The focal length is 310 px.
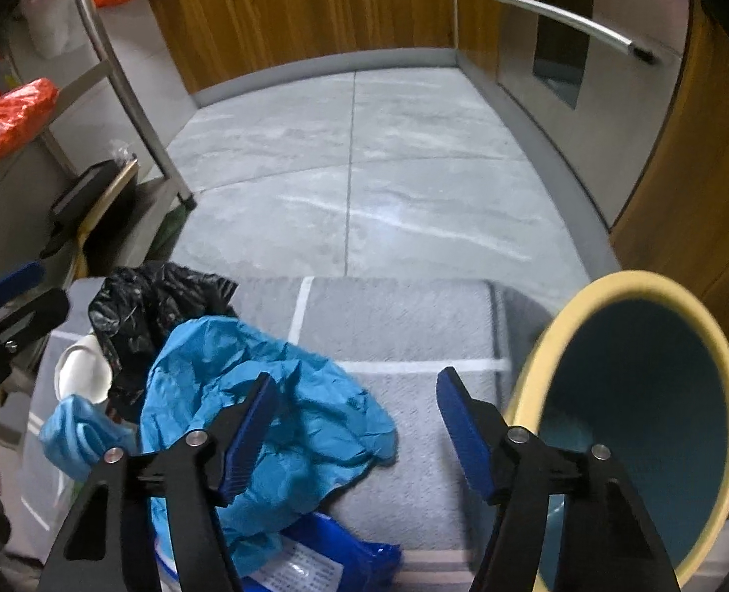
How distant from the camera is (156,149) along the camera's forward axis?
508 millimetres

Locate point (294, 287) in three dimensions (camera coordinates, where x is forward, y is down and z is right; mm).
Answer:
(223, -7, -52)

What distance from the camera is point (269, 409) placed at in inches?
3.98

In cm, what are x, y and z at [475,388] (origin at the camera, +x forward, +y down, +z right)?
(16.8, 5.5, 6.6)

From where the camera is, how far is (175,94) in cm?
94.7

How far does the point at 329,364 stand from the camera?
148mm

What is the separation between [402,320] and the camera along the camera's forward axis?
0.199m

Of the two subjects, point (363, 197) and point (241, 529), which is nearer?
point (241, 529)

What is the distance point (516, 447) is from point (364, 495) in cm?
11.4

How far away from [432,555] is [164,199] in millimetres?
747

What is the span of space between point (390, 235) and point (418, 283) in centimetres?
34.7

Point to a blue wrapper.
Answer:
(317, 568)

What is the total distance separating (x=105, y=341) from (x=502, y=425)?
0.193 meters

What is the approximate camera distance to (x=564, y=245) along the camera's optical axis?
0.490m

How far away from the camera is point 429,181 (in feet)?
1.997

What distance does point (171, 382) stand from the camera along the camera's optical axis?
0.402 ft

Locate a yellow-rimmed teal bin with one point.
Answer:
(640, 419)

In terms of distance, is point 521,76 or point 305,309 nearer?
point 305,309

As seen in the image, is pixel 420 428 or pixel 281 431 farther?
pixel 420 428
